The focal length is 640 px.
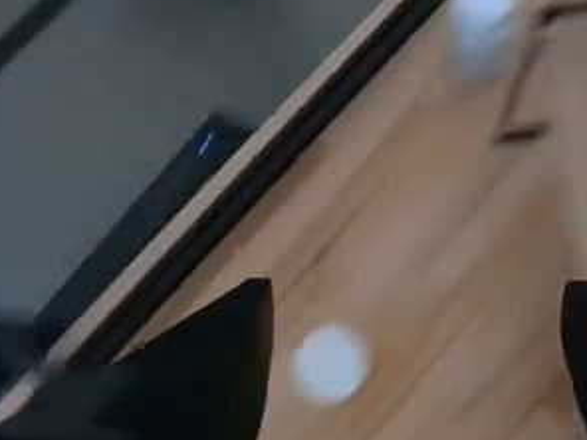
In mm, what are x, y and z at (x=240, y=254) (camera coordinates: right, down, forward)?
(-38, 26, 495)

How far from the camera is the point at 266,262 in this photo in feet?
1.605

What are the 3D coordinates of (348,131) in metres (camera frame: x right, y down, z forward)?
(0.044, -0.070, 0.503)

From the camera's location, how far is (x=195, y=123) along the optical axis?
1463 mm

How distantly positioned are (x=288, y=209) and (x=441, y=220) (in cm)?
11.6

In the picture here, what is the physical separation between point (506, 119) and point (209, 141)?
0.514 metres

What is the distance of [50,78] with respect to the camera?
5.118 ft

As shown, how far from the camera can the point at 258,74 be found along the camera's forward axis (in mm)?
1463

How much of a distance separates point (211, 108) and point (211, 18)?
22.7cm

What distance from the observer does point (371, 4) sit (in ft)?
4.760

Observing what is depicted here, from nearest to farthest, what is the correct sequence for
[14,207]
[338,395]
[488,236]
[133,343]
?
[338,395] < [488,236] < [133,343] < [14,207]

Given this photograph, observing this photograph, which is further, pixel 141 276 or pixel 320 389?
pixel 141 276

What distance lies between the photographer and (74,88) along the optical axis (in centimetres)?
154.1

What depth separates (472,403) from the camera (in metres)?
0.437

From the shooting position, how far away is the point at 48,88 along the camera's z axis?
5.096 ft

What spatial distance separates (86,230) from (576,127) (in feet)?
4.182

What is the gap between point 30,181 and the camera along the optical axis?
1503mm

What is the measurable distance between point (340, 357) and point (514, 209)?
0.178 m

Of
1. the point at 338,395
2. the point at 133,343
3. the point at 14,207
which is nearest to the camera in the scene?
the point at 338,395

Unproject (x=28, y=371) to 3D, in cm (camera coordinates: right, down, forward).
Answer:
(-17.7, 10.2, 45.9)

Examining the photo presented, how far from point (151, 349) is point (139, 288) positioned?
1.378ft

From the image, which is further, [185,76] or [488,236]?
[185,76]

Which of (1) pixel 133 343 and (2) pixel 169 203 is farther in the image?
(2) pixel 169 203
